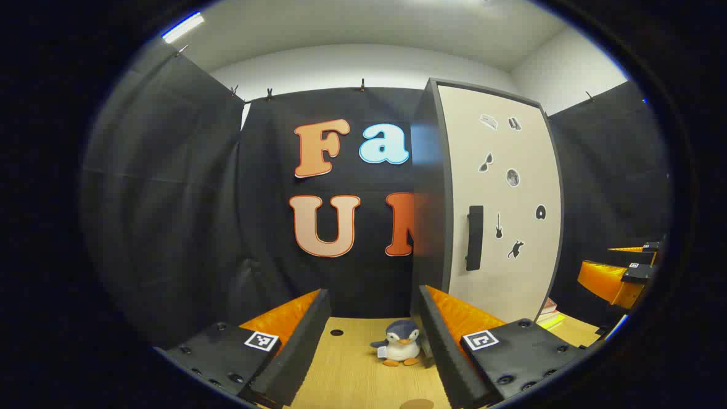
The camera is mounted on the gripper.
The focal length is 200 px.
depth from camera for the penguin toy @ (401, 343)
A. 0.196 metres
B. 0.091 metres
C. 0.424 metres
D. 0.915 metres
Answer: C. 0.424 metres
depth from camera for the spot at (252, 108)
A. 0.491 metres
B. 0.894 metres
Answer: B. 0.894 metres
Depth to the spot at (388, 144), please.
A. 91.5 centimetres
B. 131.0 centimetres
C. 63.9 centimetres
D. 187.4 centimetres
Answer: A. 91.5 centimetres
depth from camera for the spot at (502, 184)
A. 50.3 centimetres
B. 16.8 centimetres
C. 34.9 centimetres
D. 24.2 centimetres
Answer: C. 34.9 centimetres
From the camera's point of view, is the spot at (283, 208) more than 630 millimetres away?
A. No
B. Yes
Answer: B. Yes
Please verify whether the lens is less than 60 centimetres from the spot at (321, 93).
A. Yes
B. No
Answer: B. No
